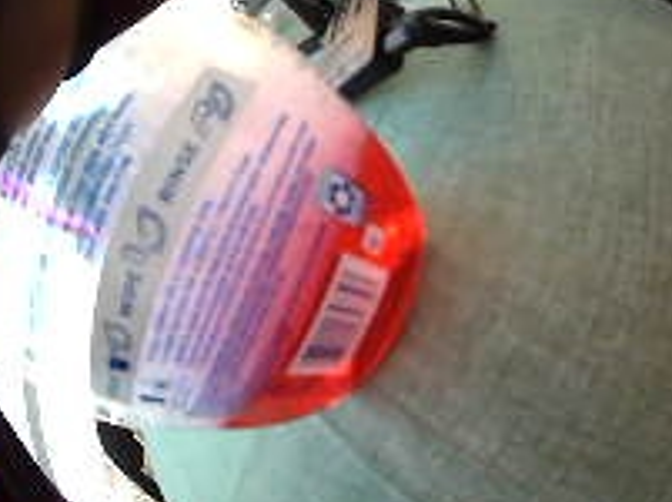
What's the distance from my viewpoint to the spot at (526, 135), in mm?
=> Its depth is about 76 mm.
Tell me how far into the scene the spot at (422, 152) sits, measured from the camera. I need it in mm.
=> The depth is 108 mm.
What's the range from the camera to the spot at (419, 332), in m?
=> Roughly 0.088 m.
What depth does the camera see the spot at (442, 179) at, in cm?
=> About 9.8 cm from the camera.
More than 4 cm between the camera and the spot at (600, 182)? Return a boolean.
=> true
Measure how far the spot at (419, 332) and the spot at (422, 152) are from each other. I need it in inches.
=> Roughly 2.9 in in a straight line.
